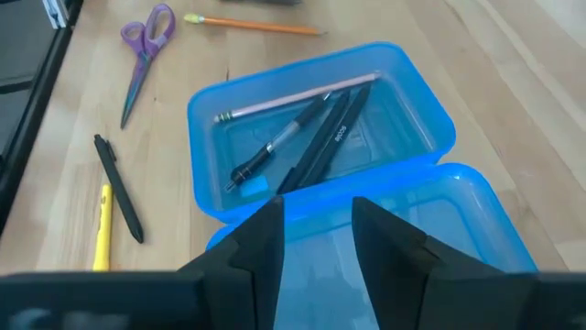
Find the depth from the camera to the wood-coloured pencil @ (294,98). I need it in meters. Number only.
0.319
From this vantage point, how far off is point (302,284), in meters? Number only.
0.228
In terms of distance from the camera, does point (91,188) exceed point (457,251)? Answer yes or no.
yes
